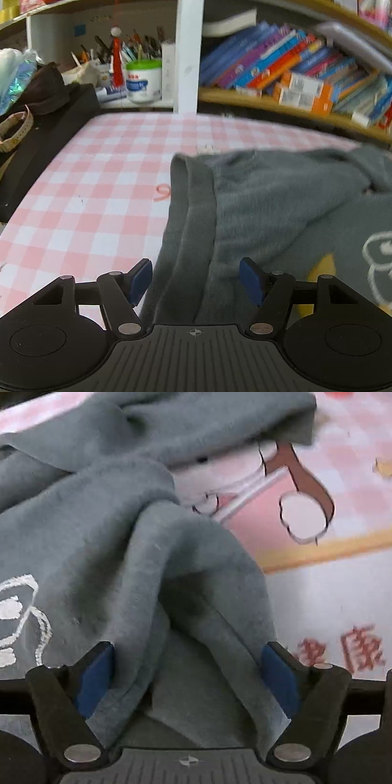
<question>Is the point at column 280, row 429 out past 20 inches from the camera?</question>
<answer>no</answer>
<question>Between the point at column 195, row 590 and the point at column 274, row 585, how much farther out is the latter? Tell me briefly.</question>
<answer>The point at column 274, row 585 sits 2.0 inches further back.</answer>
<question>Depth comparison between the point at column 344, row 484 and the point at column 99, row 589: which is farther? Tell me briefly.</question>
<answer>The point at column 344, row 484 is the more distant one.</answer>
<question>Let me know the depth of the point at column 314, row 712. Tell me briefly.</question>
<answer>2.8 inches from the camera.</answer>
